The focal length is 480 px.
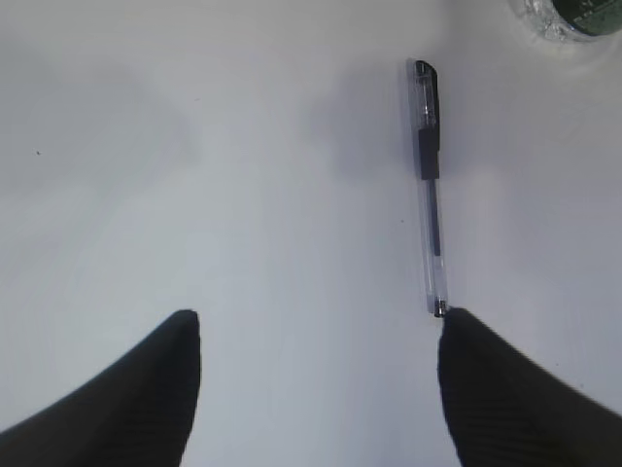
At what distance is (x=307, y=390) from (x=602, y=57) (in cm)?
26.9

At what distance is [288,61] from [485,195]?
0.142 metres

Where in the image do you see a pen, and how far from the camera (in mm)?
[429, 184], 286 mm

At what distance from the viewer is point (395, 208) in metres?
0.285

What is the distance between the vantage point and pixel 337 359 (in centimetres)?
28.7

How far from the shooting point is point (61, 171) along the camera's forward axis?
10.41 inches

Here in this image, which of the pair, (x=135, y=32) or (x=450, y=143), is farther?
(x=450, y=143)

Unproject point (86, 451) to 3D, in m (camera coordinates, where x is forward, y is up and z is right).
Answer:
(0.065, -0.032, -0.030)

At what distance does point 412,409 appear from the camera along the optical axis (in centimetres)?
29.4

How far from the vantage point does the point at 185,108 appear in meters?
0.269

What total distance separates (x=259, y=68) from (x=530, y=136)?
0.167 meters

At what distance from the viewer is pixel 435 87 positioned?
27.9 centimetres

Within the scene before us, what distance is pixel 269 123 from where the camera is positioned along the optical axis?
10.81 inches

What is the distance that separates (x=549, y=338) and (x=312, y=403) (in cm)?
15.3

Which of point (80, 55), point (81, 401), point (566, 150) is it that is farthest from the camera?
point (566, 150)

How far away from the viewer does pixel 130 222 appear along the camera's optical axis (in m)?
0.270

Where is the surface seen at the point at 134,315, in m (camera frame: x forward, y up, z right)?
(0.273, -0.056, -0.100)

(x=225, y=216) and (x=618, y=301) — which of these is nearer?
(x=225, y=216)
